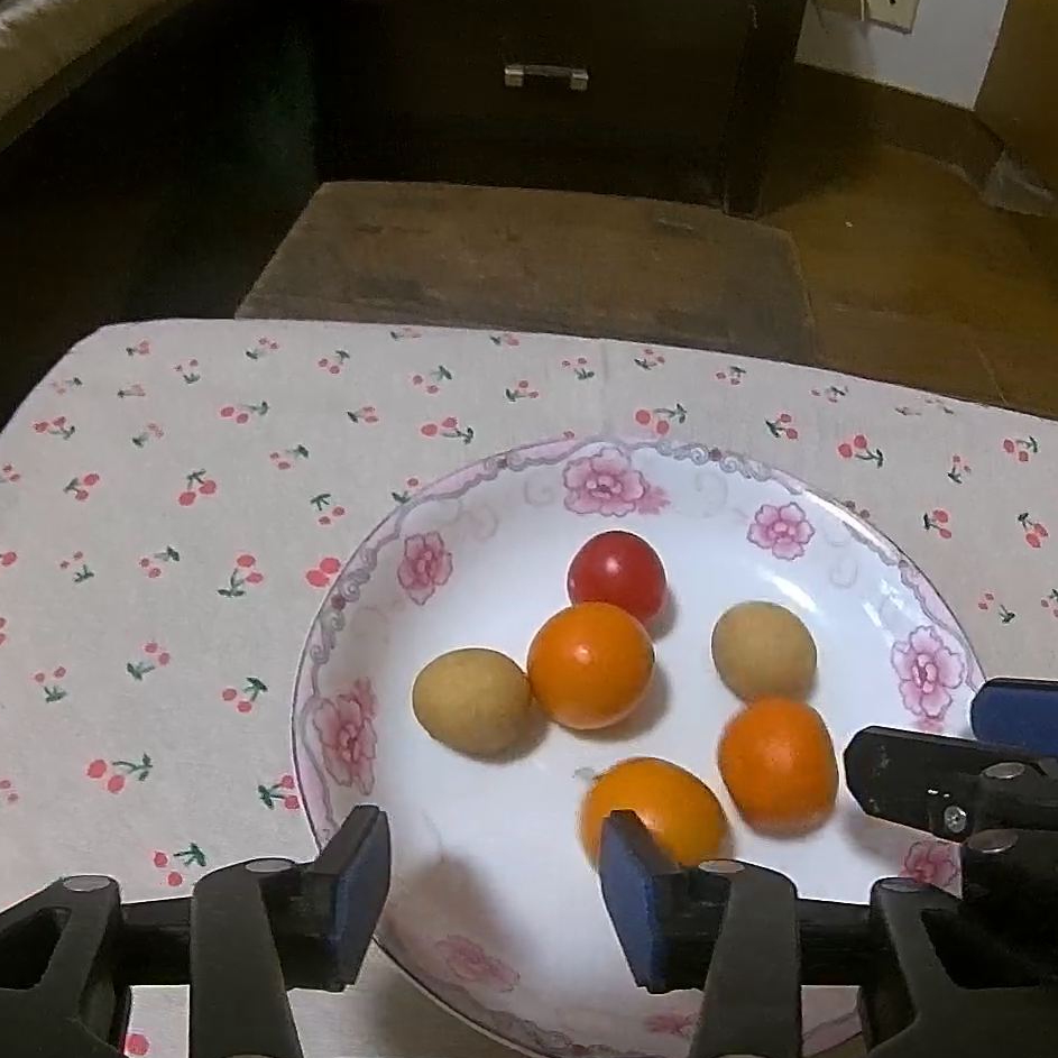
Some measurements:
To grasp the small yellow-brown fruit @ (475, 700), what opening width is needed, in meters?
0.029 m
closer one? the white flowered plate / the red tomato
The white flowered plate
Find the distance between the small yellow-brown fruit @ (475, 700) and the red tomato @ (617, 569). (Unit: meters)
0.056 m
